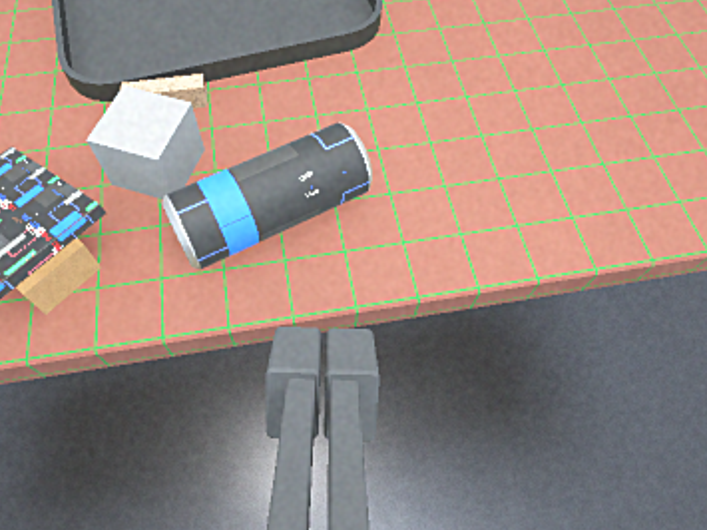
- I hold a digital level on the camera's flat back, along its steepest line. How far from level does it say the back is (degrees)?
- 27°.
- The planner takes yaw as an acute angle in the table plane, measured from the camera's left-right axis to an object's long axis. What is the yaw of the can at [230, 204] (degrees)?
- 30°.
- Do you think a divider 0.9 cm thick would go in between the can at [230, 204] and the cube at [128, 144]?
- Yep.
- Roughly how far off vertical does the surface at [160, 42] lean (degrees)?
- 90°.
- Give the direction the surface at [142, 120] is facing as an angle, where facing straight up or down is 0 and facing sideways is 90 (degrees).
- 0°.
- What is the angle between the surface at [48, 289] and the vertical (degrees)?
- 1°.
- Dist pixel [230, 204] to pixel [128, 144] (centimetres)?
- 8.4 cm.
